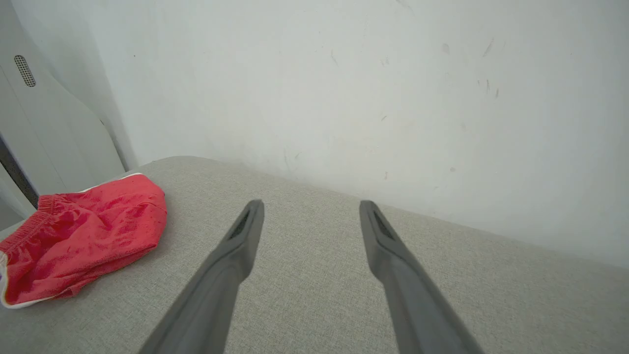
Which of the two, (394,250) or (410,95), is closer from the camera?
(394,250)

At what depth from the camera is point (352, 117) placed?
522 mm

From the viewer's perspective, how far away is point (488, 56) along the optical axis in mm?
378

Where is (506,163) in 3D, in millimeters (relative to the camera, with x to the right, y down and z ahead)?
(357, -26, 436)

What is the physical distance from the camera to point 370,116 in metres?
0.504

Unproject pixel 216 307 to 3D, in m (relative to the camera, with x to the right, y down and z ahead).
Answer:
(-0.026, 0.035, 0.065)

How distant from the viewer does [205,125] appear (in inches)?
28.85

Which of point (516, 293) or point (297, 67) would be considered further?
point (297, 67)

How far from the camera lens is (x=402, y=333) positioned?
0.212 ft

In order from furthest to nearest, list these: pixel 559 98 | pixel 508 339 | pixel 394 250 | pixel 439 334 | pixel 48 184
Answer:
pixel 48 184 → pixel 559 98 → pixel 508 339 → pixel 394 250 → pixel 439 334

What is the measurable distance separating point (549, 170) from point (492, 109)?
0.495ft

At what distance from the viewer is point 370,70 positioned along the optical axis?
464 millimetres

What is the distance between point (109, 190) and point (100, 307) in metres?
0.226

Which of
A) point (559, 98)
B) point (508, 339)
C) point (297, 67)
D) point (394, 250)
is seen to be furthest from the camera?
point (297, 67)

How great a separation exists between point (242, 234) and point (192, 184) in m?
0.420

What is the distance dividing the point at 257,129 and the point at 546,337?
640mm

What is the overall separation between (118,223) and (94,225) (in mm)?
27

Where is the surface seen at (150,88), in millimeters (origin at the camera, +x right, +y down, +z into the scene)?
(-524, -286, 767)

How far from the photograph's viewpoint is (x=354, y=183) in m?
0.597

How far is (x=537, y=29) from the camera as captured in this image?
33.6cm

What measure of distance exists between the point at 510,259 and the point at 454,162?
0.207 meters

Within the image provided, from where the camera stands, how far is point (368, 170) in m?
0.565

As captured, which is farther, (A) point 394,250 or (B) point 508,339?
(B) point 508,339
